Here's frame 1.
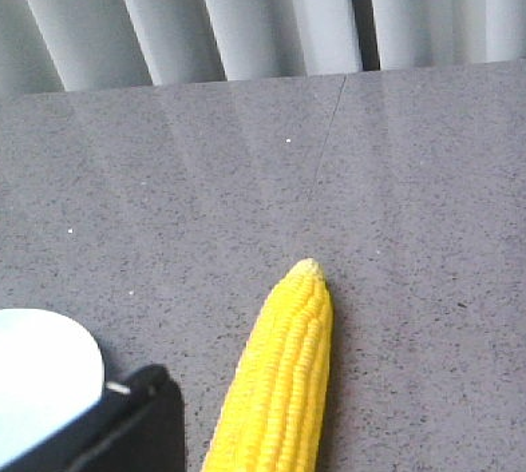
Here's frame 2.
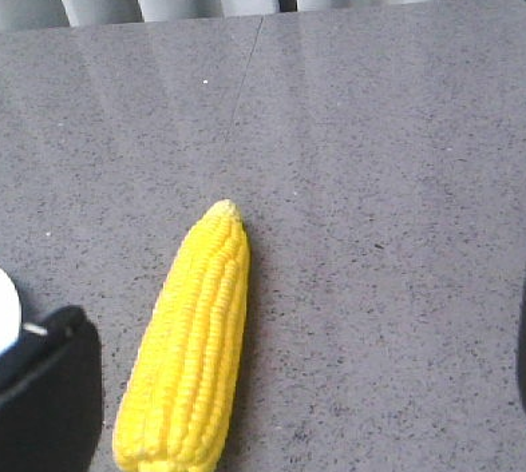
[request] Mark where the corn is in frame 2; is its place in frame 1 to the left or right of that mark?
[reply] right
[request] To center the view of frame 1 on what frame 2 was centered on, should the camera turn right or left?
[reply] right
